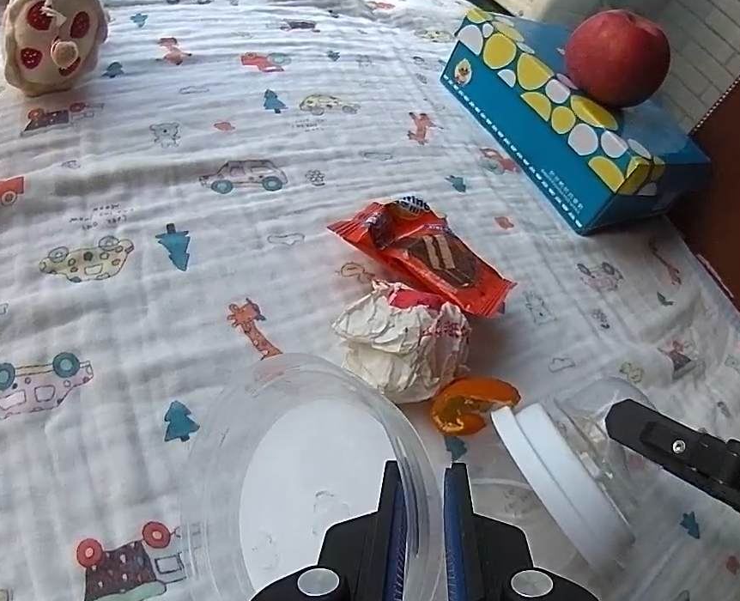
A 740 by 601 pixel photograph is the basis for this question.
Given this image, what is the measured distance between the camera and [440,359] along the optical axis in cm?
23.2

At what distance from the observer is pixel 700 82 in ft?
3.065

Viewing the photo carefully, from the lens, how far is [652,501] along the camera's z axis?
0.851 ft

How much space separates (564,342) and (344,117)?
23.3 cm

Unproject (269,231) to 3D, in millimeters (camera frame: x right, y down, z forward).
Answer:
(-57, -39, 295)

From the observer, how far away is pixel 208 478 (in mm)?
200

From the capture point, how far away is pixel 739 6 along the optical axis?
2.606ft

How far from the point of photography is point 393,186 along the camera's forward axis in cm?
35.7

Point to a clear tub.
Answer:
(295,476)

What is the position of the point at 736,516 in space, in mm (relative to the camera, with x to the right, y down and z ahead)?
(241, 140, 268)

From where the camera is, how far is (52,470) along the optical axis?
178mm

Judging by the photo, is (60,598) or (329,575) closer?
(329,575)

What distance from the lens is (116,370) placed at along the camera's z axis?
0.704 feet

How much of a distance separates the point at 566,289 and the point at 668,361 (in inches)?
3.72

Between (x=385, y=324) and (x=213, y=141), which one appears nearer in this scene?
(x=385, y=324)

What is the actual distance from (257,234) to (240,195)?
0.107 feet

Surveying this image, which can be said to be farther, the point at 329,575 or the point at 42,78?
the point at 42,78

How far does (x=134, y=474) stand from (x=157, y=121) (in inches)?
9.21
